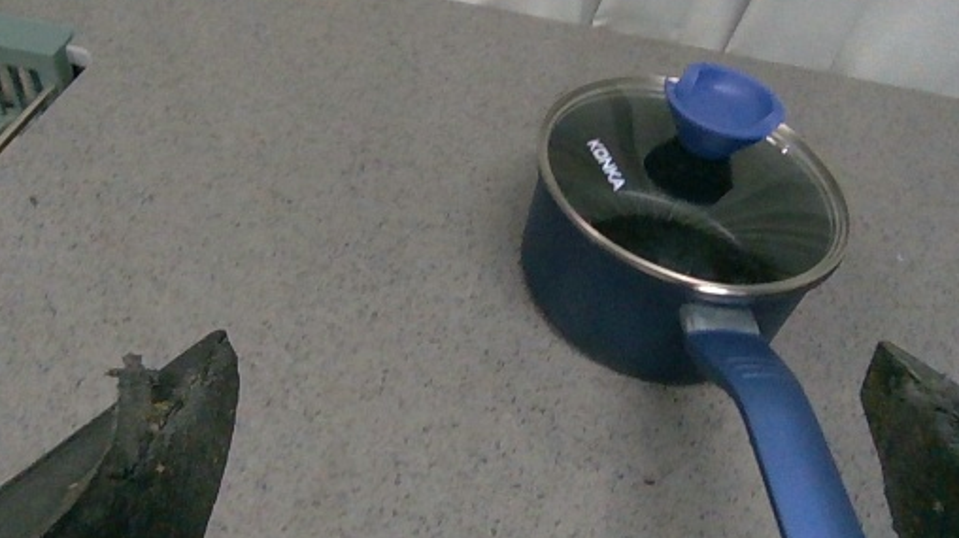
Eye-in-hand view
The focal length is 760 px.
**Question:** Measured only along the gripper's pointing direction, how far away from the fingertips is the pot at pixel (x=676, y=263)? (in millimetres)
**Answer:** 212

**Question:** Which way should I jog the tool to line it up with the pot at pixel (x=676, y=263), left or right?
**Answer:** right

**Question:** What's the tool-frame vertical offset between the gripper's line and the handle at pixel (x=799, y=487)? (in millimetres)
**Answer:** down by 139

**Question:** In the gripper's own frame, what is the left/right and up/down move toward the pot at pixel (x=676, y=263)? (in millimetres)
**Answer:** right by 82, down by 121

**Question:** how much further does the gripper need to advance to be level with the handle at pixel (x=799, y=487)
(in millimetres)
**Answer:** 97

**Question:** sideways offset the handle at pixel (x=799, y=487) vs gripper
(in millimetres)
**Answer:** right by 100

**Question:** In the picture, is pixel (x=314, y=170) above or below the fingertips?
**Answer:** above

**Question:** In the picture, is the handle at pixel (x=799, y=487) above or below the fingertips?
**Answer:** below

